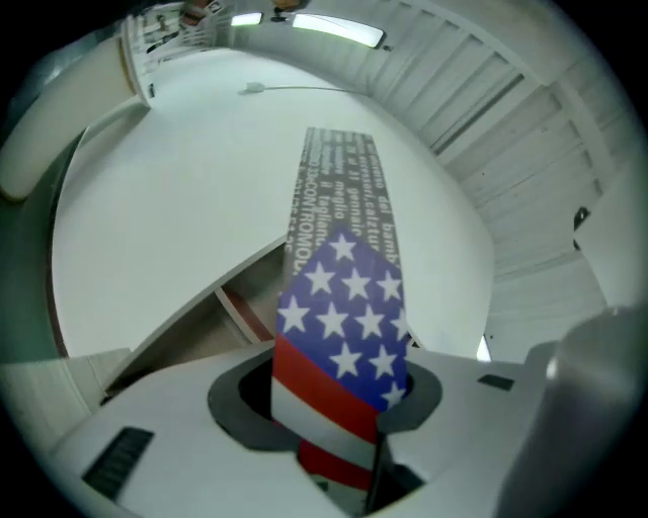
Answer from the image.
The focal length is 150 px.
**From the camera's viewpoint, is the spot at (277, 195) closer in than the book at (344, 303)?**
No.

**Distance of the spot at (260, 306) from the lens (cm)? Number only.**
31.9

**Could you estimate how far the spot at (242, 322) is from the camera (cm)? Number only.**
18.9

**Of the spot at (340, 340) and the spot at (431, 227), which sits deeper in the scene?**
spot at (431, 227)

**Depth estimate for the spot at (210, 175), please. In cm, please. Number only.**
39.1

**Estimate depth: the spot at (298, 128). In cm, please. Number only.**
56.3

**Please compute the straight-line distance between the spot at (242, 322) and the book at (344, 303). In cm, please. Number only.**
18.3

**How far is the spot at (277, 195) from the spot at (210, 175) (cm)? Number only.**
24.6

